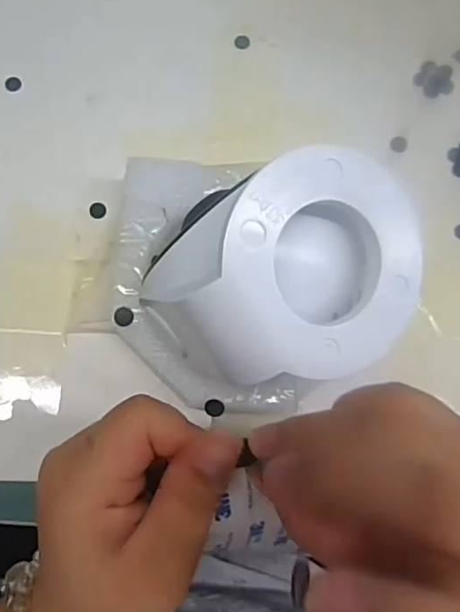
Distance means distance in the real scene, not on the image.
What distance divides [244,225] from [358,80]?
0.230 metres

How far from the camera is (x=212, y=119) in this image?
1.124ft

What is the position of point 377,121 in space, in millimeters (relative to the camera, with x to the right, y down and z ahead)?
(94, -122, 356)

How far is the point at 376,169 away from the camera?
0.678 feet

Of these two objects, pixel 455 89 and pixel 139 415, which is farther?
pixel 455 89

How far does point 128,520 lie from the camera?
172 millimetres

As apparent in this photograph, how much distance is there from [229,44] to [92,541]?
1.056 ft

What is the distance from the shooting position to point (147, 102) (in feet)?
1.123

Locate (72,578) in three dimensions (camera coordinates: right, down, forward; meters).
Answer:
(-0.054, 0.092, 0.171)

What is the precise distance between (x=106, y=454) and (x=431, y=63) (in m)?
0.343

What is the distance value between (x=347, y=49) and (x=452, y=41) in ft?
0.239

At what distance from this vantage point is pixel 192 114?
1.124 ft

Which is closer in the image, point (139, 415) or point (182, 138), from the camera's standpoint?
point (139, 415)

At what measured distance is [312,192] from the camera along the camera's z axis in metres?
0.199

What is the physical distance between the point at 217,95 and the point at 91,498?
0.896 feet

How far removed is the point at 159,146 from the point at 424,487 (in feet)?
0.883

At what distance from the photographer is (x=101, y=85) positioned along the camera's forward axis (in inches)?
13.55

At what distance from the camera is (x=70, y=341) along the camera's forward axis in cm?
30.0

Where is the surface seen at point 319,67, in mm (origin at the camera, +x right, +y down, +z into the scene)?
(58, -162, 364)

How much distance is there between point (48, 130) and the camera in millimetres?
334
